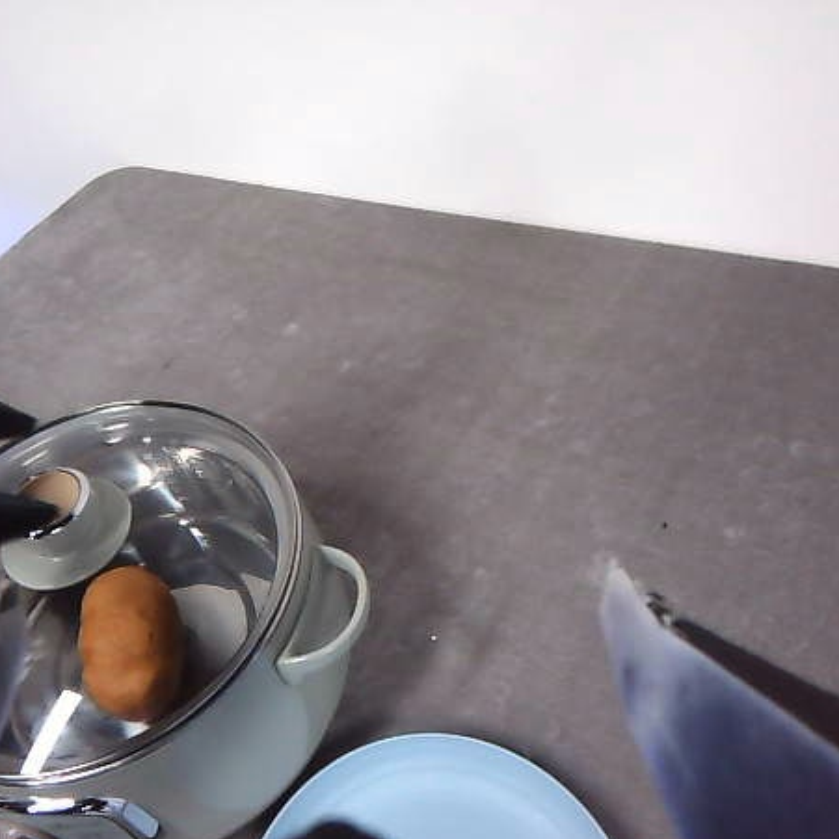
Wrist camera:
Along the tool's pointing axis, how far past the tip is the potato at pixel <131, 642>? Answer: 279 mm
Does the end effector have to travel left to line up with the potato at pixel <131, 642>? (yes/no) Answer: Yes
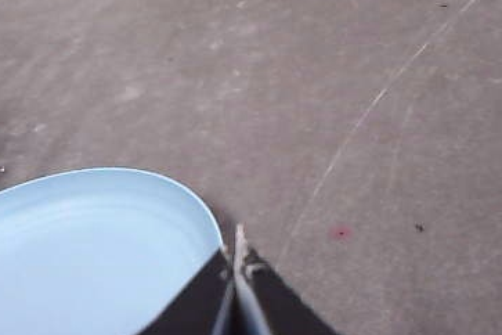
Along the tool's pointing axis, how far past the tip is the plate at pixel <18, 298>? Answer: 155 mm
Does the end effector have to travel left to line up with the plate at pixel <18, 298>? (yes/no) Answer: Yes
